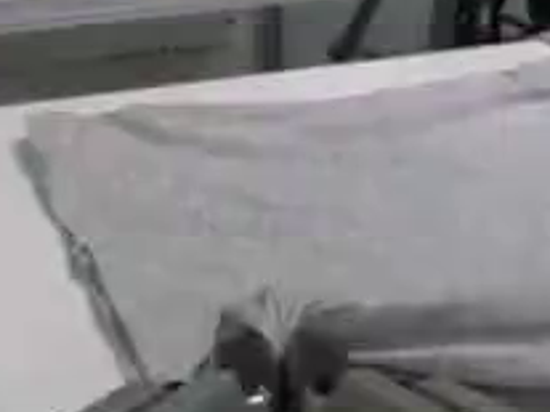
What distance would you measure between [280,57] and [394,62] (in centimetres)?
80.0

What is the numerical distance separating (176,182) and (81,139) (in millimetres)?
62

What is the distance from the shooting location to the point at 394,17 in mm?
1351

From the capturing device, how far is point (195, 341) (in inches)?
12.34

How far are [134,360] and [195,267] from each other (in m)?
0.057

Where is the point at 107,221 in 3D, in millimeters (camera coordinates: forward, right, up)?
(372, -72, -6)

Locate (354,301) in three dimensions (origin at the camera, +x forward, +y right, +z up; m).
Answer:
(0.336, 0.029, -0.035)

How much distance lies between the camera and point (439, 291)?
1.133ft

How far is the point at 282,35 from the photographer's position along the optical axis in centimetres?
137.7

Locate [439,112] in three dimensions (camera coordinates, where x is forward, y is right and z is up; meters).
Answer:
(0.480, 0.089, 0.051)

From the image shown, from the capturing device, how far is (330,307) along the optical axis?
0.333 m

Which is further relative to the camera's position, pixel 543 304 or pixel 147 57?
pixel 147 57

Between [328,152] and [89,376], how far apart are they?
0.186 m

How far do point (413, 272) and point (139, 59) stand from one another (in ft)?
3.150

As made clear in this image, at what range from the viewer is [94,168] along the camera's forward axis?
409 millimetres

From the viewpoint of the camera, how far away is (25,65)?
3.903 feet

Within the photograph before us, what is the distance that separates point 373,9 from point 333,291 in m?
1.069

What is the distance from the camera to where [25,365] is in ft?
0.980

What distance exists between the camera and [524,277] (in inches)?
13.98
